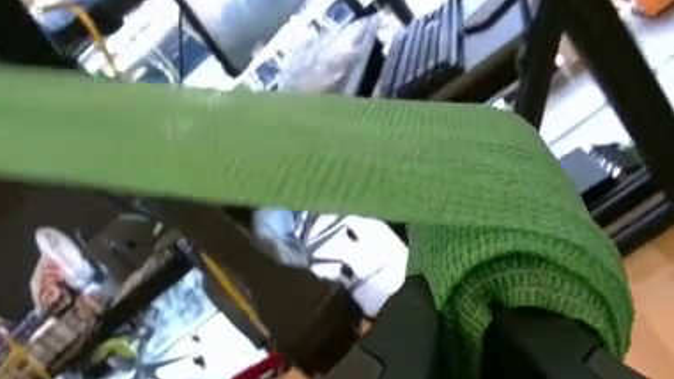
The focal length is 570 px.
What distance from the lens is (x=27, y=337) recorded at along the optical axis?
2262 mm

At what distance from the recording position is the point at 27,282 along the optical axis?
3.49 metres

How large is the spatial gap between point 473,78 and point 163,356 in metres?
3.20

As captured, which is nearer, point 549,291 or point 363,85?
point 549,291

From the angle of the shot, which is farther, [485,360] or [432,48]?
[432,48]

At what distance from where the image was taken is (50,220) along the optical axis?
11.150ft

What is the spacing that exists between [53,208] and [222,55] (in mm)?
2909

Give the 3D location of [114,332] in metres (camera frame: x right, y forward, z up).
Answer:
(-0.771, 2.060, -0.499)

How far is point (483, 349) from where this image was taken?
0.09 meters

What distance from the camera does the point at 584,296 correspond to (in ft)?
0.28

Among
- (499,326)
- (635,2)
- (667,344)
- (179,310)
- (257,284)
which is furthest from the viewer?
(179,310)

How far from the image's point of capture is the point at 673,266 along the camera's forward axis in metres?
0.44

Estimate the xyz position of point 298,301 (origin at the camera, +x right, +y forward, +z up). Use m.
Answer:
(-0.034, 0.531, -0.104)

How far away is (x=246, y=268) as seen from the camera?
21.49 inches

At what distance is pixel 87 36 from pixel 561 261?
3.639 feet

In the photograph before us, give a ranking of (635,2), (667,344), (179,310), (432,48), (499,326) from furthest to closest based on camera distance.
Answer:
(179,310) → (635,2) → (432,48) → (667,344) → (499,326)

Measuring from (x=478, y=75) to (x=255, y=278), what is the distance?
1.486 ft

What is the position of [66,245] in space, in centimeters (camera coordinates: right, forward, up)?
(-149.4, 333.1, -31.4)

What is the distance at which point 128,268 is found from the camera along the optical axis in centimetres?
221.4

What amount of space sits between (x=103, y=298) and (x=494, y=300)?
2395 millimetres

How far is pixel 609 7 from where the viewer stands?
40.9 centimetres

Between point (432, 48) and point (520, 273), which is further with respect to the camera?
point (432, 48)

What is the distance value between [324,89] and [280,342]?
1.766 feet
